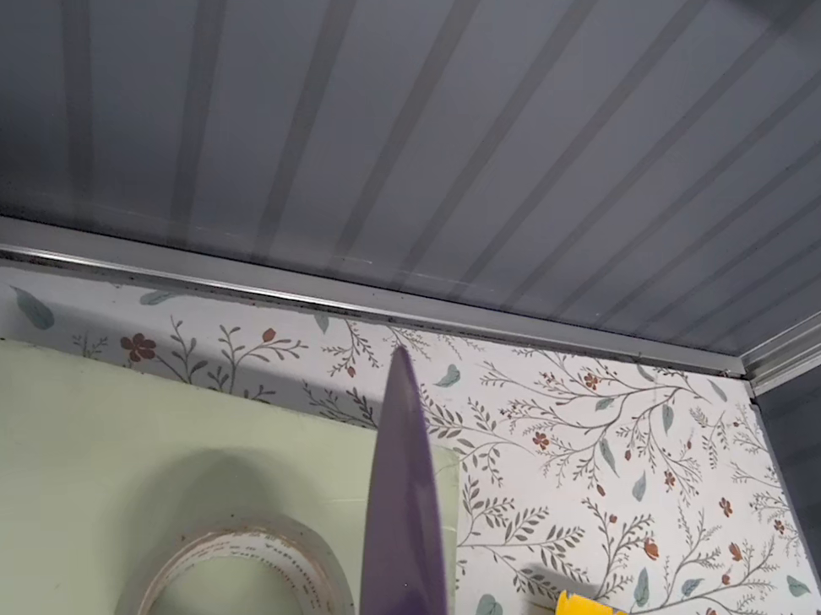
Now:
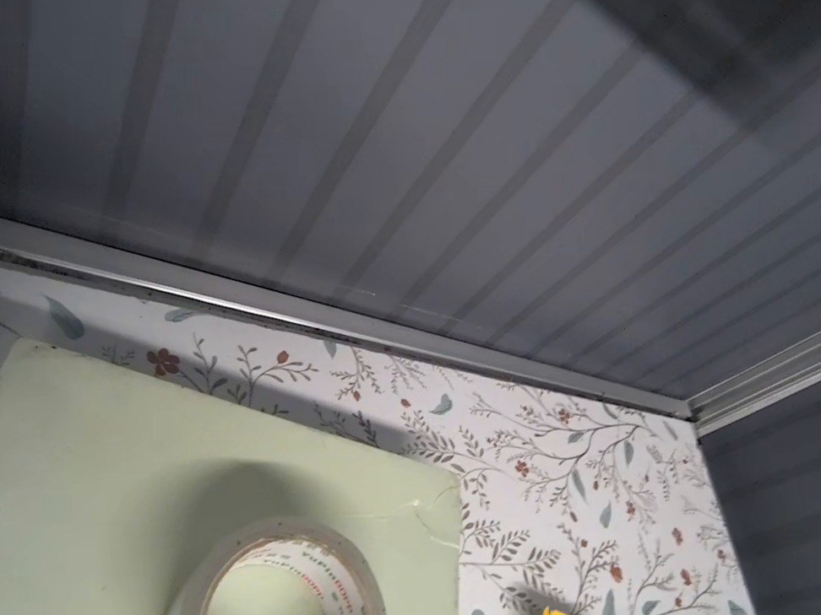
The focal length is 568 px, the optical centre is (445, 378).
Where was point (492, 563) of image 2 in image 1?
[504, 544]
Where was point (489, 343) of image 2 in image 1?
[506, 307]
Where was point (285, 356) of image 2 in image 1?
[271, 334]
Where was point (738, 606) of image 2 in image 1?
[799, 582]
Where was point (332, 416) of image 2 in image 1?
[323, 395]
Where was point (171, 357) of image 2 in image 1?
[146, 342]
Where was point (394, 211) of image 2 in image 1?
[374, 168]
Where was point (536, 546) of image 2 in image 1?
[556, 524]
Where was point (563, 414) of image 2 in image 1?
[590, 379]
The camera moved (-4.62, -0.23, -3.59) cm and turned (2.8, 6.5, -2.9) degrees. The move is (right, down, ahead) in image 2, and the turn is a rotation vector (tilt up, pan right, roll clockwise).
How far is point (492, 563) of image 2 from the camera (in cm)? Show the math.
Same point in image 1: (504, 544)
Lens distortion: small, but non-square pixels can throw off triangulation
Depth ≈ 44.6 cm
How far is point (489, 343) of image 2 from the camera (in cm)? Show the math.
Same point in image 1: (506, 307)
Lens distortion: small
Corrected for the turn = (506, 307) rotated by (-2.8, -6.5, 2.9) degrees = (444, 337)
Disparity in x = 444 - 489 = -45 px
Pixels from centre = 444 - 445 = -1 px
Depth = (focal length × move right - pixels from centre × move ahead) / disparity = (568 × (-4.62) - (-1) × (-3.59)) / (-45) = (-2624.16 - 3.59) / (-45) = -2627.75 / (-45) = 58.4 cm
